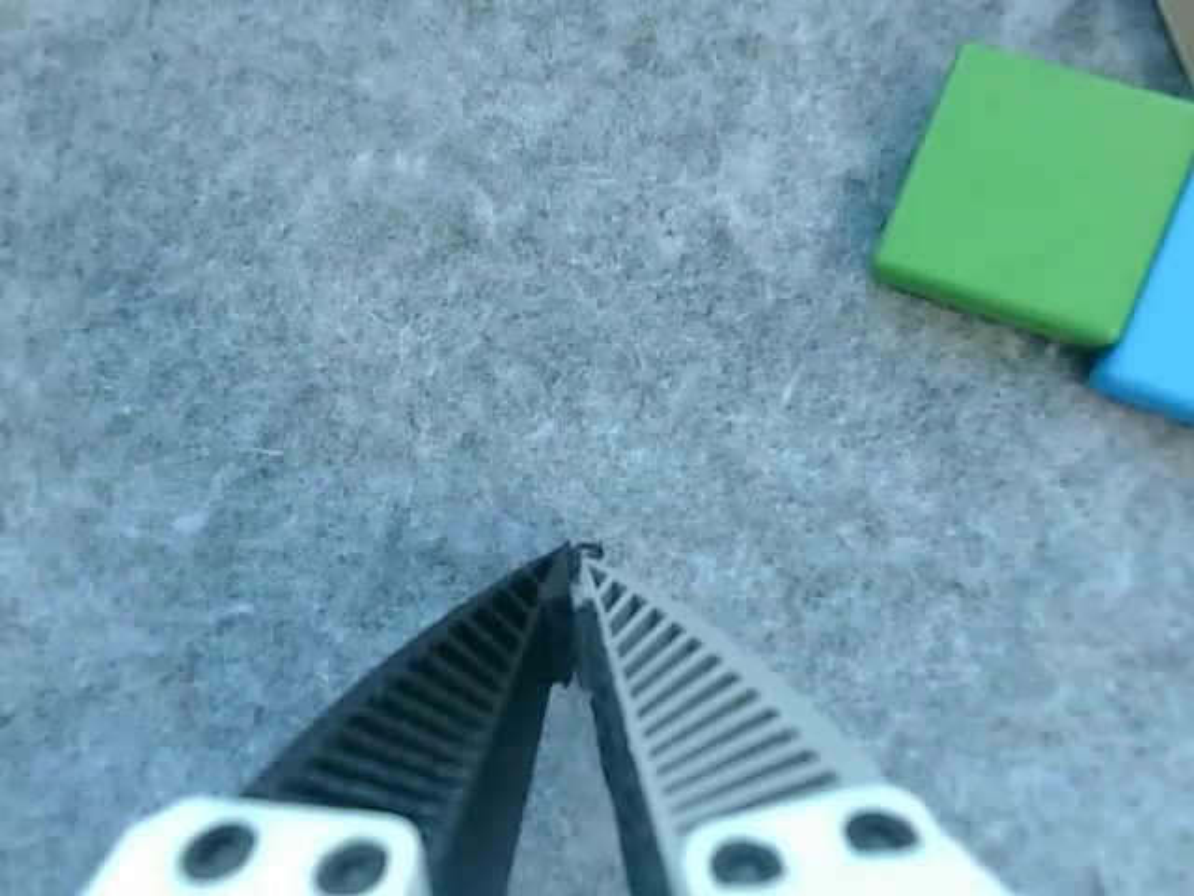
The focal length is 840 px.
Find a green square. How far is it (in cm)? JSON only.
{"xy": [1041, 185], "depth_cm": 11.9}
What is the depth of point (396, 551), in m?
0.138
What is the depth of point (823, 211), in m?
0.133
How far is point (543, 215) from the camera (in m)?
0.139
